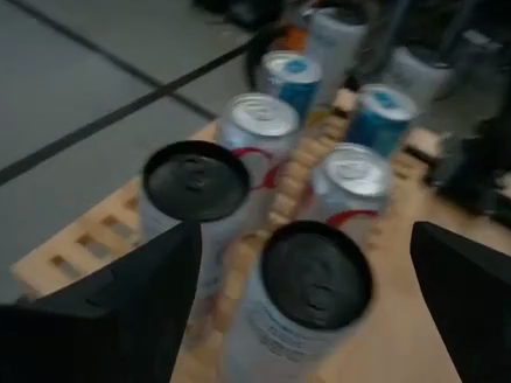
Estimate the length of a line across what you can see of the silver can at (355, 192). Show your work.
True size ≈ 5.7 cm
Edge pixels: (312, 174), (386, 206)
Size in the image = sqrt((386 - 312)^2 + (206 - 174)^2) = 81 px
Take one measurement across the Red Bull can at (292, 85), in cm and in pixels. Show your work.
True size ≈ 4.8 cm
Edge pixels: (262, 73), (314, 95)
Size in the image = sqrt((314 - 262)^2 + (95 - 73)^2) = 56 px
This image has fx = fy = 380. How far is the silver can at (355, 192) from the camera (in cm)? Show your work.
Depth = focal length * true size / size in the image = 380 * 5.7 / 81 = 26.7 cm
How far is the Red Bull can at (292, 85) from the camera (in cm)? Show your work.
Depth = focal length * true size / size in the image = 380 * 4.8 / 56 = 32.6 cm
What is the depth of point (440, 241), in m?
0.09
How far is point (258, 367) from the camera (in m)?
0.18
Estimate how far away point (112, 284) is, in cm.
6.6
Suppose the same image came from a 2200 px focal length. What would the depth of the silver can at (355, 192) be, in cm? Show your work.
Depth = focal length * true size / size in the image = 2200 * 5.7 / 81 = 154.8 cm
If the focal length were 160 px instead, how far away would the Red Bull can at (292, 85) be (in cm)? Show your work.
Depth = focal length * true size / size in the image = 160 * 4.8 / 56 = 13.7 cm
